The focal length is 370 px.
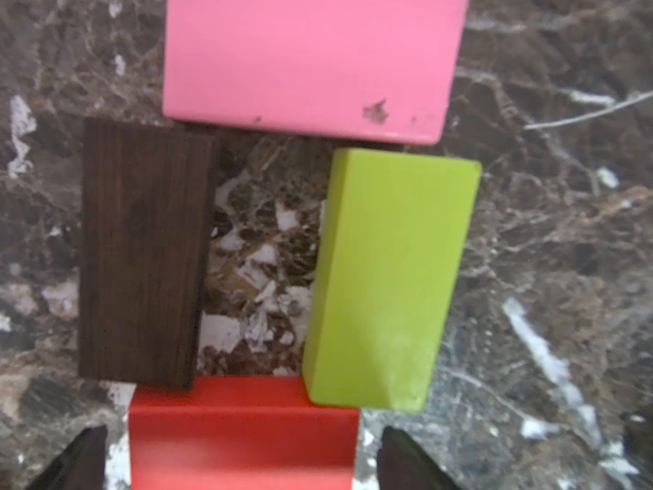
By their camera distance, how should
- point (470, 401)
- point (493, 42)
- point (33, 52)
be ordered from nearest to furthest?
1. point (33, 52)
2. point (493, 42)
3. point (470, 401)

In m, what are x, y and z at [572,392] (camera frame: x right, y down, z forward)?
(0.071, 0.042, 0.131)

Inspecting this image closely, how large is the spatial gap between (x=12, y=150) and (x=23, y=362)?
5.7 cm

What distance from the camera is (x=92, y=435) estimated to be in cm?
7.7

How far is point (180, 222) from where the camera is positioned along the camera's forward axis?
0.077 metres

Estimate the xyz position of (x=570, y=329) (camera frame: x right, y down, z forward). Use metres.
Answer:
(0.068, 0.023, 0.126)

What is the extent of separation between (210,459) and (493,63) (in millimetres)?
119

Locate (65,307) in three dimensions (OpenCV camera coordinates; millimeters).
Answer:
(-73, 17, 90)

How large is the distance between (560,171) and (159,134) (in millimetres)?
103

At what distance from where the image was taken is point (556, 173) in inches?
4.43

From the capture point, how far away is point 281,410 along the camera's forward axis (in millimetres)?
95

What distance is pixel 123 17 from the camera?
7.8 centimetres

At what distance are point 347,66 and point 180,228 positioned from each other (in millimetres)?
48

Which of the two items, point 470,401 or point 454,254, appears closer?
point 454,254

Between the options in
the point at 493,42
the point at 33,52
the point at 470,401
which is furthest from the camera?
the point at 470,401

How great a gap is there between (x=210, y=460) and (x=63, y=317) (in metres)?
0.055

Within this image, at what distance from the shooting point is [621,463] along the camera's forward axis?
142 millimetres

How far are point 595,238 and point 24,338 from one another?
0.162 metres

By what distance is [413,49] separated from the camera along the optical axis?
8.1cm

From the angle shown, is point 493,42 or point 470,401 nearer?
point 493,42

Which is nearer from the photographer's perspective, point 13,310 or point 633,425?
point 13,310

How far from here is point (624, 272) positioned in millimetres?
124

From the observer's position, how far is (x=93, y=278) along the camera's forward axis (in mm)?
76
